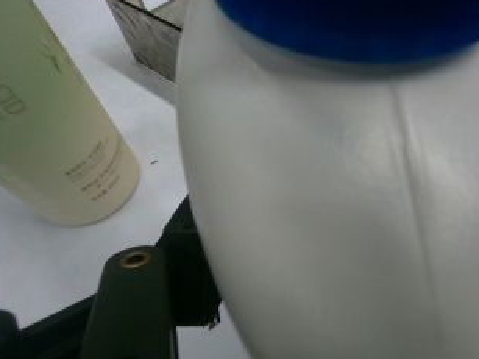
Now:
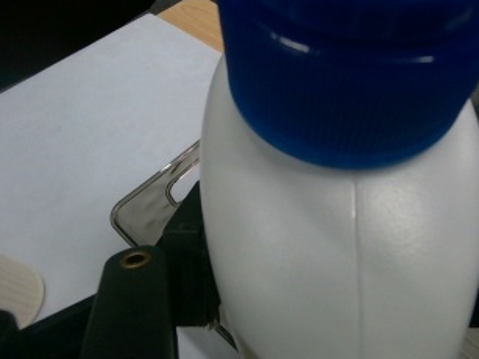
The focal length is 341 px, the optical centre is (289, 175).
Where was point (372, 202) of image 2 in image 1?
moved
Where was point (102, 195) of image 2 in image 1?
[93, 29]
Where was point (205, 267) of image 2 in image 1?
on the gripper
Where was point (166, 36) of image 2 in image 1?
out of view
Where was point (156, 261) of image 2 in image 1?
on the gripper
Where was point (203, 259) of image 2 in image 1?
on the gripper
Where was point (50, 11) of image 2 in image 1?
out of view
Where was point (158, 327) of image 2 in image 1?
on the gripper
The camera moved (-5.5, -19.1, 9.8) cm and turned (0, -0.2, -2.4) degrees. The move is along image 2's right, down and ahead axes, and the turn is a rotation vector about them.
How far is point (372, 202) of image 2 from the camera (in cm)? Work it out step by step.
Same point in image 1: it moved, so can't triangulate
Depth by eye ≈ 6.3 cm
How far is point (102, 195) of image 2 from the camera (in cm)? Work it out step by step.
Same point in image 1: (93, 29)
Lens distortion: small
Without the rotation = (93, 29) rotated by (0, 0.2, 2.4) degrees = (101, 21)
Shift in y = 21 - 195 = -174 px
Pixels from centre = 21 - 175 = -154 px
Depth = (focal length · move down - pixels from centre · move ahead) / shift = (341 · (-19.1) - (-154) · 9.8) / (-174) = (-6513.1 - (-1509.2)) / (-174) = -5003.9 / (-174) = 28.8 cm
